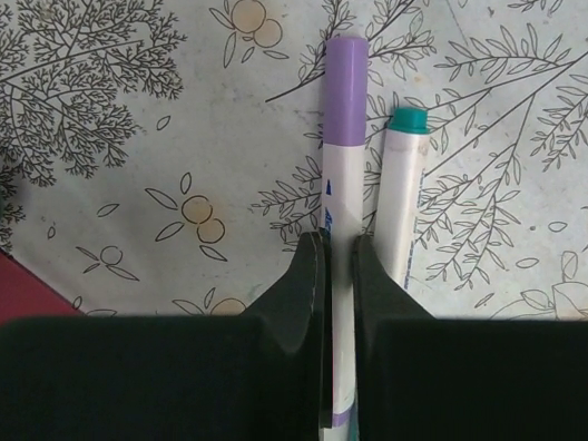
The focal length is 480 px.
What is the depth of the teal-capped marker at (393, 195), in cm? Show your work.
Physical span ≈ 1.2 cm
Opposite edges: (379, 193), (417, 199)
Apparent span = sqrt((417 - 379)^2 + (199 - 193)^2) = 38 px
Depth = focal length * physical span / apparent span = 480 * 1.2 / 38 = 15.2 cm
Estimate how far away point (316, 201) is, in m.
0.152
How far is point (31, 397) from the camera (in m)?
0.030
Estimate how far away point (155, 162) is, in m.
0.147
